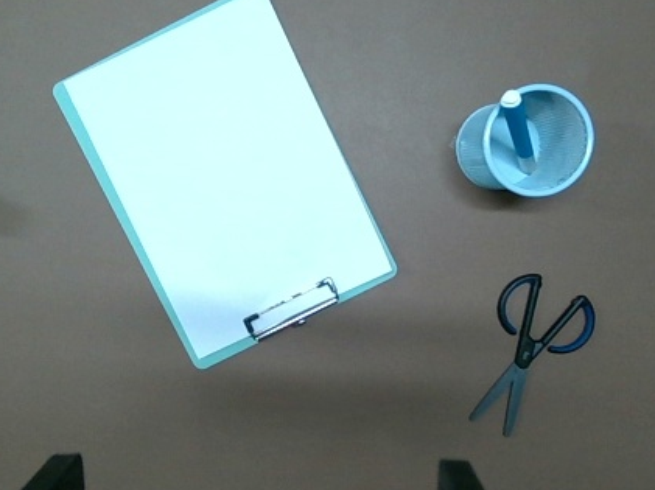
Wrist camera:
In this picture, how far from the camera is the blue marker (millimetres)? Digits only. 510
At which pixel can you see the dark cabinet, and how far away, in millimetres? not visible
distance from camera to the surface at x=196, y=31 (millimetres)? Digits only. 567
